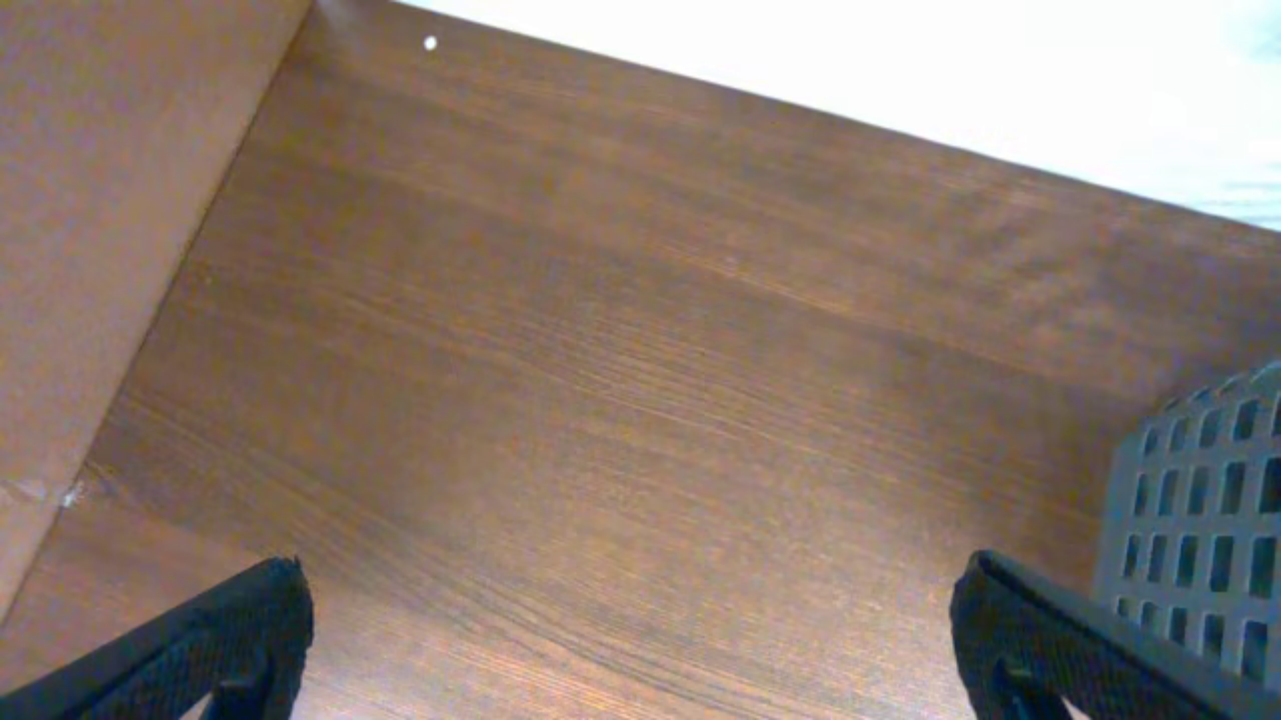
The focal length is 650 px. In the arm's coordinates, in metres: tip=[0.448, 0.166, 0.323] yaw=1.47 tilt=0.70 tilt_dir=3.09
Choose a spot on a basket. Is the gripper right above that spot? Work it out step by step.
Basket: at (1201, 503)
Going straight down, the gripper lands at: (660, 539)
Offset right in the picture ≈ 0.266 m
Offset up in the picture ≈ 0.023 m
Picture right, in the arm's axes = (cos(yaw), sin(yaw)) = (cos(1.47), sin(1.47)) = (0.101, 0.995)
Picture up, in the arm's axes = (-sin(yaw), cos(yaw)) = (-0.995, 0.101)
Move = offset right * picture right + offset up * picture up = 0.266 * (0.101, 0.995) + 0.023 * (-0.995, 0.101) = (0.004, 0.267) m
New position = tip + move = (0.448, 0.166) + (0.004, 0.267) = (0.452, 0.433) m
Distance to move = sqrt(0.004^2 + 0.267^2) = 0.267 m
Lined up (within 0.02 m)? 0.267 >= 0.02, so no
